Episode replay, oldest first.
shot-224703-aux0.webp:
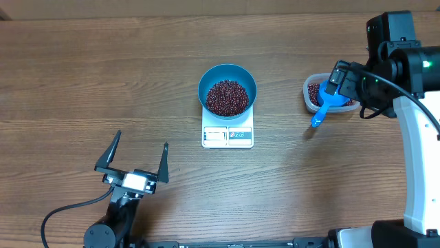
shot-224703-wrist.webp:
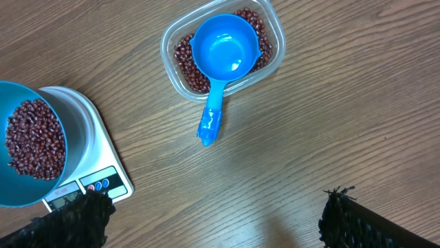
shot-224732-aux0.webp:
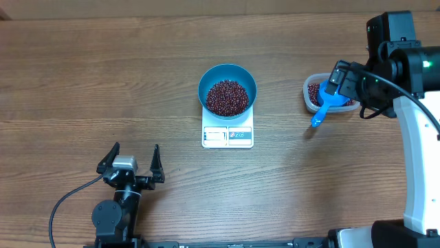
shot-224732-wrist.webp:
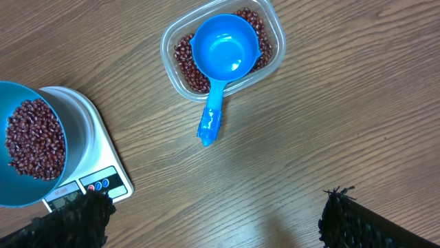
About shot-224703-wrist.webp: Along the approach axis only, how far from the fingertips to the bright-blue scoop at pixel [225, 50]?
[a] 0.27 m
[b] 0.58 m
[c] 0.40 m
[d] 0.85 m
a
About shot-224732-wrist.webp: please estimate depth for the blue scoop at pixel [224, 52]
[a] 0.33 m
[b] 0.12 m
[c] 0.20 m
a
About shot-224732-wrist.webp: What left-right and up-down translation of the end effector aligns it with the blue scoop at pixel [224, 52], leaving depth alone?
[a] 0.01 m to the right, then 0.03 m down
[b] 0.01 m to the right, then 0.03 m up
b
